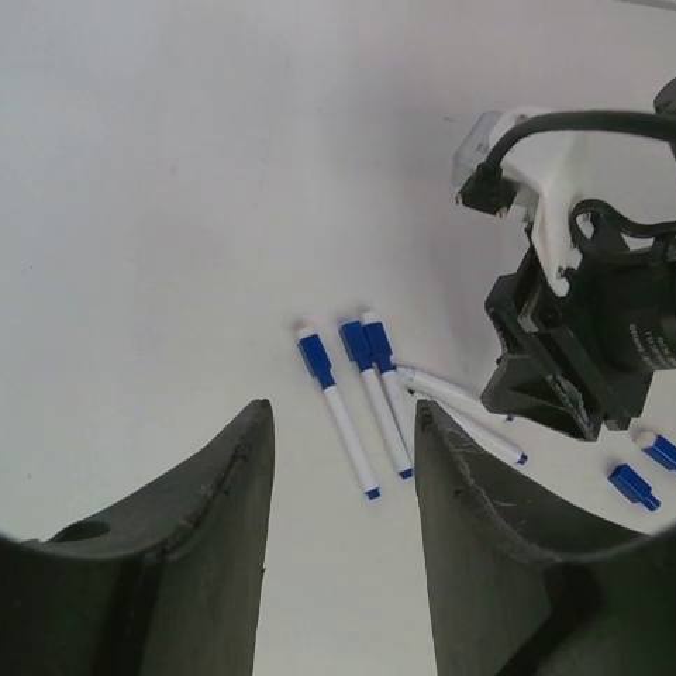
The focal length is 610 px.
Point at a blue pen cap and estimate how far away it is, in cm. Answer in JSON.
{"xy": [349, 331], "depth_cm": 39.0}
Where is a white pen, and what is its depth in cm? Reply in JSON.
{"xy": [311, 348], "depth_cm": 38.0}
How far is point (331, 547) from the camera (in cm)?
34.8
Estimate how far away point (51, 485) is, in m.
0.330
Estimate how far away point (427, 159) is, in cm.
46.6
